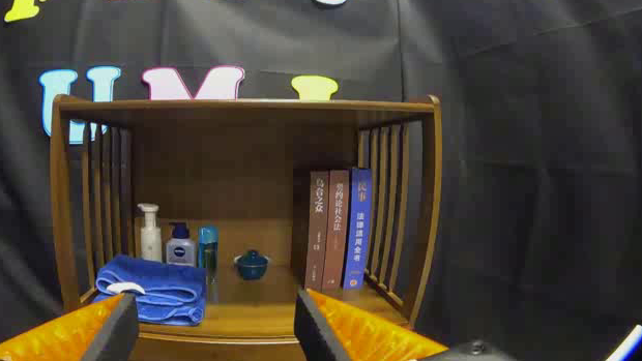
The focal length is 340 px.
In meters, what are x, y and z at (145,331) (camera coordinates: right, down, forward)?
(-0.235, 0.264, 0.404)

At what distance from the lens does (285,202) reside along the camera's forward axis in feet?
2.552

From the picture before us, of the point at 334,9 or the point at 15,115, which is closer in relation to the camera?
the point at 15,115

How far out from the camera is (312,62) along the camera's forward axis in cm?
115.6

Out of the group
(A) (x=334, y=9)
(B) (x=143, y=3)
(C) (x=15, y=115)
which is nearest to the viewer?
(C) (x=15, y=115)

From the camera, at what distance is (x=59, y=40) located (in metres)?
0.859

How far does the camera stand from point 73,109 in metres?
0.367

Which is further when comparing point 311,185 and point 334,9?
point 334,9

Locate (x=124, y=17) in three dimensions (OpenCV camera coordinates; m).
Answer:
(-0.675, -0.695, 0.946)

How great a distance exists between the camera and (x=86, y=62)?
90.7cm

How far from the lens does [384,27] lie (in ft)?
4.078

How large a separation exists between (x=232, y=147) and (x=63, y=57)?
819 mm

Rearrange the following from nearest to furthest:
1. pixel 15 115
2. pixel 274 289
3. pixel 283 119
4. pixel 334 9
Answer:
1. pixel 283 119
2. pixel 274 289
3. pixel 15 115
4. pixel 334 9

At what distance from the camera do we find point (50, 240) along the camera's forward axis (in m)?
0.890

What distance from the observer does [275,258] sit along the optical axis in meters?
0.786

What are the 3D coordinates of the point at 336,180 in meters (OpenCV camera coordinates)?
(0.029, 0.000, 0.633)

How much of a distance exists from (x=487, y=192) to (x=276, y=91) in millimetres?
799

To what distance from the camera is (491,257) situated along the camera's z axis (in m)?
0.941

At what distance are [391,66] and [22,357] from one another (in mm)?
1366

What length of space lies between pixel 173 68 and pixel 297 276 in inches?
34.14

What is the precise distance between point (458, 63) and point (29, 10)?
1659mm

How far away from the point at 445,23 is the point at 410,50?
8.33 inches
